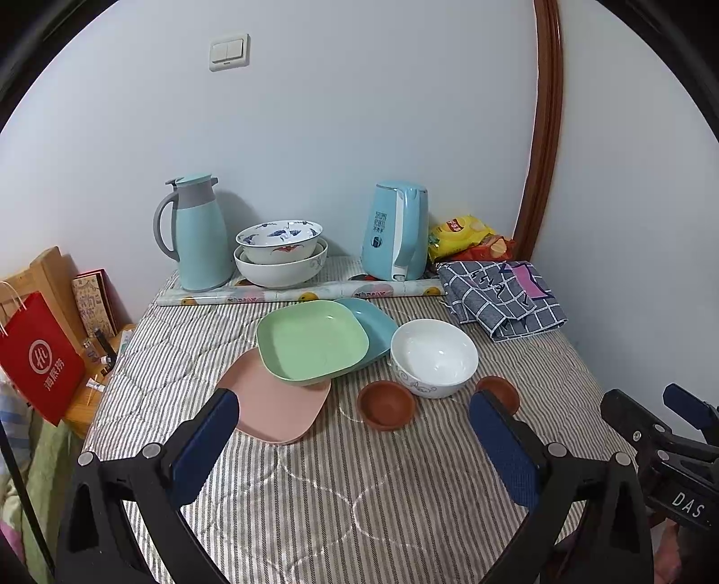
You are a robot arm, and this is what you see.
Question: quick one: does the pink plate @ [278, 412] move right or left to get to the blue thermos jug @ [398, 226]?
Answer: right

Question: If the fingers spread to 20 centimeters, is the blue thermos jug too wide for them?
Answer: no

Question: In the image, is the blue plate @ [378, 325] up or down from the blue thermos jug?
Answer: down

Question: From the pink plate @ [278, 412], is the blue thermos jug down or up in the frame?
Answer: up

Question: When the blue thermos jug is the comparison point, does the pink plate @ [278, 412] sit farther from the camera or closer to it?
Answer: closer

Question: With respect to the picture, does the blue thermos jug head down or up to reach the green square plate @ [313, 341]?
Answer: down

